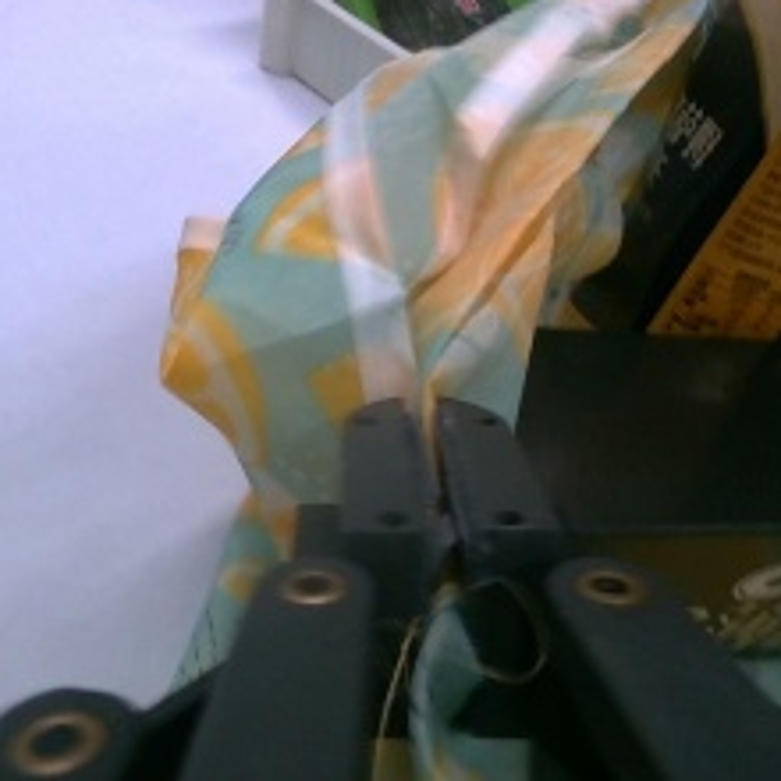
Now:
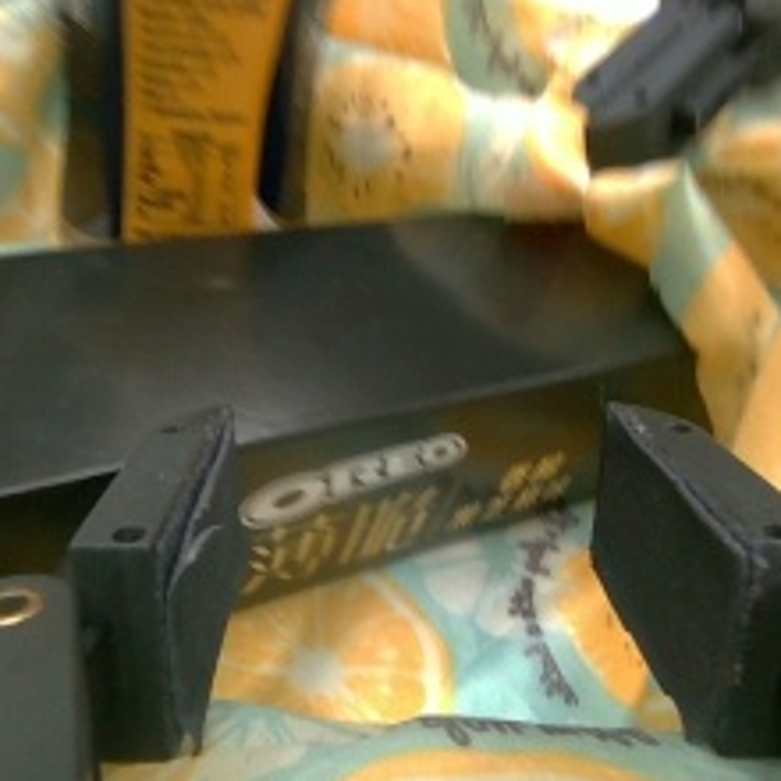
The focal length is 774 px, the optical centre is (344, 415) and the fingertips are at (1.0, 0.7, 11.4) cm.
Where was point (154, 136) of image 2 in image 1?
[717, 271]
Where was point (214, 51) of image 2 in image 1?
out of view
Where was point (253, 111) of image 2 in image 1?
out of view
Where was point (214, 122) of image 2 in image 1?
[779, 272]
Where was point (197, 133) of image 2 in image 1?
[758, 277]
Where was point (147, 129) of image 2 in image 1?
[714, 264]
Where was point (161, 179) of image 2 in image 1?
[703, 305]
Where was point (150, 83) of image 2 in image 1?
[741, 230]
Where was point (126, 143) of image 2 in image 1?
[687, 269]
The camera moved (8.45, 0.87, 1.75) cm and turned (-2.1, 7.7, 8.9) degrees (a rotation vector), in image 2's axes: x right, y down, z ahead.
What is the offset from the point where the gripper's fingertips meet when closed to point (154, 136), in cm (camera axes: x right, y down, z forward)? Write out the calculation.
In image 1: (717, 271)
Lens distortion: small
Corrected for the turn = (717, 271) rotated by (2.1, -7.7, -8.9) degrees = (572, 204)
Shift in x = 572 - 154 = 418 px
Pixels from centre = 572 - 344 = 228 px
Depth = (focal length * move right - pixels from centre * move ahead) / shift = (774 * 8.45 - 228 * 1.75) / 418 = (6540.3 - 399) / 418 = 6141.3 / 418 = 14.7 cm
Right of the camera = (x - centre x) * depth / focal length = (154 - 344) * 14.7 / 774 = -3.6 cm
Down from the camera = (y - centre y) * depth / focal length = (136 - 415) * 14.7 / 774 = -5.3 cm
From the fingertips = (right, down, depth) - fingertips = (-3.6, -5.3, 14.7) - (1.0, 0.7, 11.4) = (-4.6, -6.0, 3.3) cm
Is that point where the fingertips would close? no
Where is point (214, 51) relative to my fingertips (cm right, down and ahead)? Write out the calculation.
In image 1: out of view, so can't triangulate
Estimated depth ~ 13.5 cm
Right of the camera = (x - centre x) * depth / focal length = (214 - 344) * 13.5 / 774 = -2.3 cm
Down from the camera = (y - centre y) * depth / focal length = (51 - 415) * 13.5 / 774 = -6.3 cm
From the fingertips = (right, down, depth) - fingertips = (-2.3, -6.3, 13.5) - (1.0, 0.7, 11.4) = (-3.3, -7.0, 2.1) cm
Is that point where the fingertips would close? no
